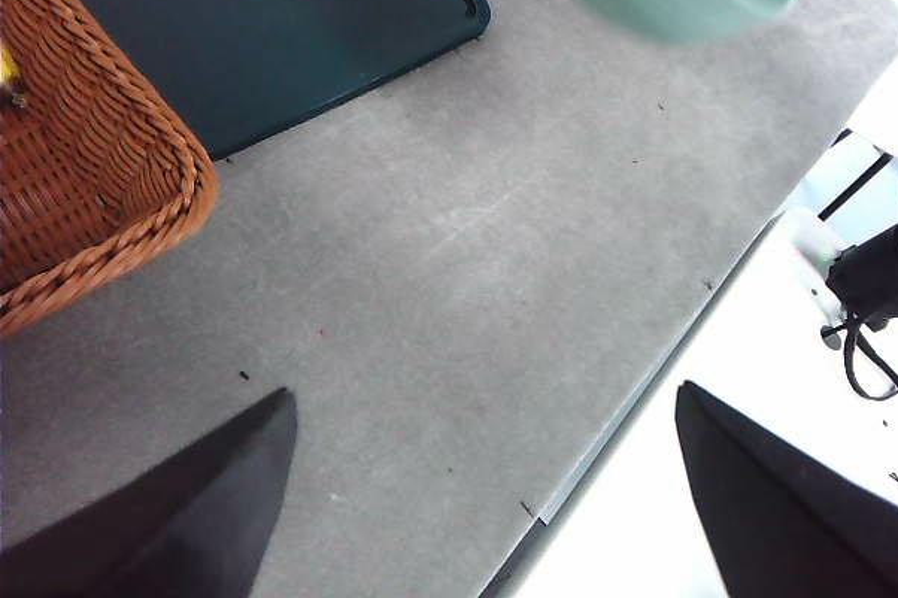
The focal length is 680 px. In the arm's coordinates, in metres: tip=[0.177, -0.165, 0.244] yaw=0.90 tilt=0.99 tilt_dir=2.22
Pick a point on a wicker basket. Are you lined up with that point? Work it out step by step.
Wicker basket: pixel (108, 179)
Going straight down, the gripper lands at: (311, 576)
Error right in the picture ~ -0.122 m
Error up in the picture ~ 0.160 m
Picture right, in the arm's axes = (cos(yaw), sin(yaw)) = (cos(0.90), sin(0.90)) = (0.622, 0.783)
Picture up, in the arm's axes = (-sin(yaw), cos(yaw)) = (-0.783, 0.622)
Move = error right * picture right + error up * picture up = -0.122 * (0.622, 0.783) + 0.160 * (-0.783, 0.622) = (-0.201, 0.004) m
Target = tip + move = (0.177, -0.165) + (-0.201, 0.004) = (-0.024, -0.161) m
Length of the move = sqrt((-0.201)**2 + 0.004**2) = 0.201 m
Lined up (within 0.02 m)? 0.201 >= 0.02, so no
